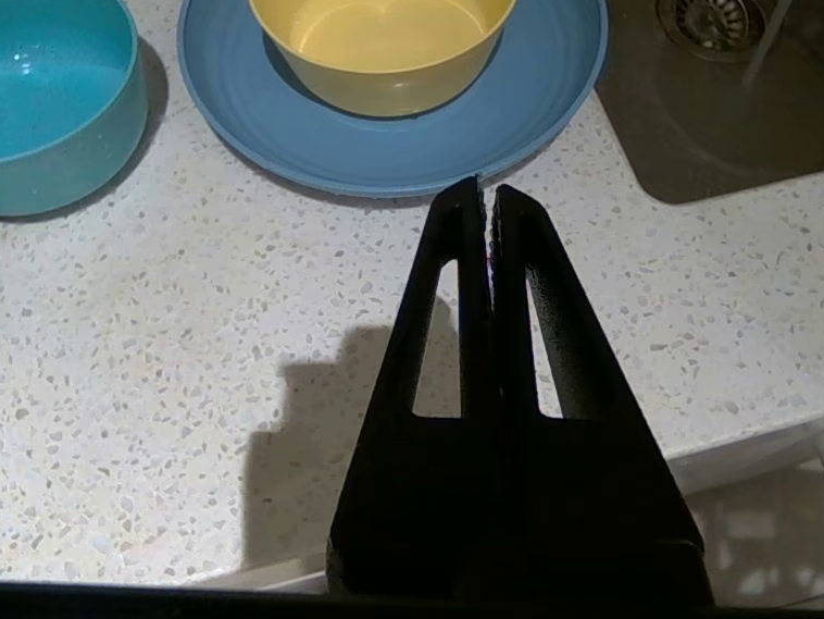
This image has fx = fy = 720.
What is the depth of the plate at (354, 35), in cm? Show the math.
Actual span ~ 20.1 cm
Edge pixels: (178, 35), (606, 35)
Span in the image = 606 - 178 = 428 px
Depth = focal length * actual span / span in the image = 720 * 20.1 / 428 = 33.8 cm
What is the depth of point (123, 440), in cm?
27.6
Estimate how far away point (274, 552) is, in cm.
25.5
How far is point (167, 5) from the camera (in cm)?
38.9
